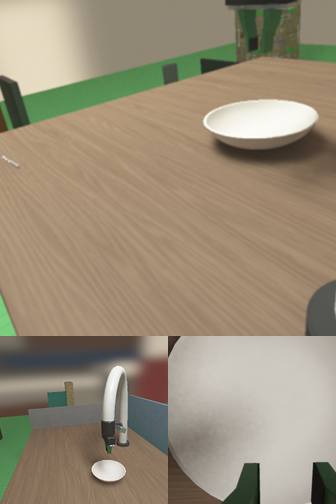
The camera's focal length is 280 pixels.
The bowl at <273, 404> lies at roughly 0.233 m from the camera.
In this image, the depth of the point at <308, 490> is roughly 0.231 m.
The point at <215, 369> lies at a distance from the bowl at <273, 404> of about 0.055 m.
